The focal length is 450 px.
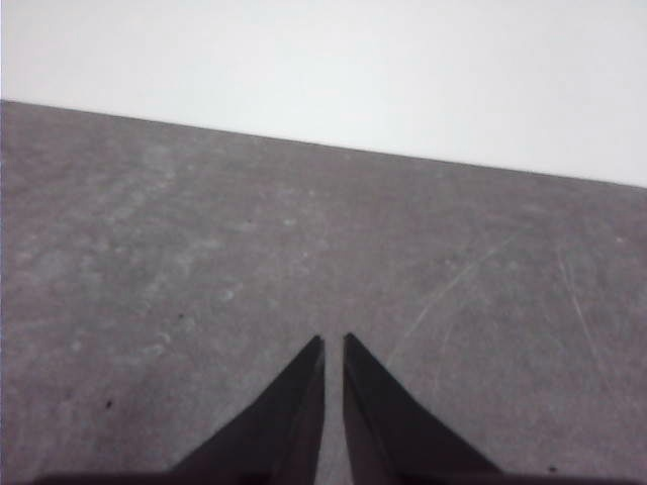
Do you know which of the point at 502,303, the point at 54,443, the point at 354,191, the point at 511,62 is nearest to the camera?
the point at 54,443

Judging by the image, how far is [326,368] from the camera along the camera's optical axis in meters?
0.298

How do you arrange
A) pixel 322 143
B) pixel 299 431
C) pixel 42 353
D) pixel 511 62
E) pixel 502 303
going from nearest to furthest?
1. pixel 299 431
2. pixel 42 353
3. pixel 502 303
4. pixel 511 62
5. pixel 322 143

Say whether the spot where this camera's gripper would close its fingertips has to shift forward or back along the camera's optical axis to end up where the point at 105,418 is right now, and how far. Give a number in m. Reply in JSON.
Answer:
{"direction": "forward", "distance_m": 0.121}

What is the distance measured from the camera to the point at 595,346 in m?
0.354

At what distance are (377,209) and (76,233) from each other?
302 mm

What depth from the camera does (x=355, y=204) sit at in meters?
0.528

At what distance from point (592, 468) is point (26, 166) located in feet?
1.903

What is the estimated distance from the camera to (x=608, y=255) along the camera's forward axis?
493 millimetres

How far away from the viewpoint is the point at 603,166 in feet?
2.202

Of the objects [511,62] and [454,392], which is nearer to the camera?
[454,392]

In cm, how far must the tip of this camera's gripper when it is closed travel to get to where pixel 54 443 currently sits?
18.9

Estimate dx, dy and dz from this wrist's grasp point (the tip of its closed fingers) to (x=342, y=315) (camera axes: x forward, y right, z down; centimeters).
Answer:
(22.3, 0.7, 2.7)

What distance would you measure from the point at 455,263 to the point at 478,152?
0.300 m

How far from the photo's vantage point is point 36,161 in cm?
51.7

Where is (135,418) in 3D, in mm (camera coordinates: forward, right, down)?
(247, -106, 96)

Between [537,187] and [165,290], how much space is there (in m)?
0.530

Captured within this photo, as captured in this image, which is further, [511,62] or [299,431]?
[511,62]

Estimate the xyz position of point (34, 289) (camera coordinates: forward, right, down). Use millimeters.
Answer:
(328, -212, 35)

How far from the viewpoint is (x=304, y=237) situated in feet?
1.455

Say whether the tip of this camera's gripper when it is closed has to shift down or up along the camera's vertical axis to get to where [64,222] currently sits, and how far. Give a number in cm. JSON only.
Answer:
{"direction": "up", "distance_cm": 4.6}

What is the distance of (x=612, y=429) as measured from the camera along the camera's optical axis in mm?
282

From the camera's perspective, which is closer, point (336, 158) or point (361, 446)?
point (361, 446)

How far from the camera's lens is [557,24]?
23.03 inches

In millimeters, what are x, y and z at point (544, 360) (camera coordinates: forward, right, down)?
(332, 154, 86)

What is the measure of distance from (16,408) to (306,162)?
0.455 metres

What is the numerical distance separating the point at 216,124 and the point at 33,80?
0.890 feet
